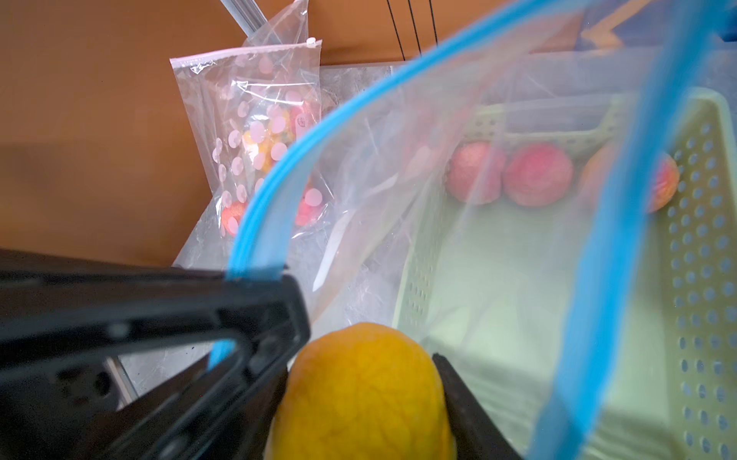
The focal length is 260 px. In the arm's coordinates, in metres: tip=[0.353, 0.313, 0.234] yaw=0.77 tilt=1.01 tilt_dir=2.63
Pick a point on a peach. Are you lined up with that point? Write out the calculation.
Peach: at (538, 173)
Spot straight below the gripper: (362, 372)
Offset right in the image ≈ 0.118 m
Offset up in the image ≈ 0.162 m
Image right, in the arm's axes = (cos(yaw), sin(yaw)) = (cos(0.77), sin(0.77)) = (0.718, 0.696)
Image up, in the arm's axes = (-sin(yaw), cos(yaw)) = (-0.696, 0.718)
Move = offset right * image right + offset up * image up = 0.118 * (0.718, 0.696) + 0.162 * (-0.696, 0.718) = (-0.028, 0.198) m
Goal = tip + move = (0.353, 0.313) + (-0.028, 0.198) = (0.325, 0.511) m
Distance to move = sqrt((-0.028)^2 + 0.198^2) = 0.200 m
Lined up (within 0.02 m)? 0.200 >= 0.02, so no
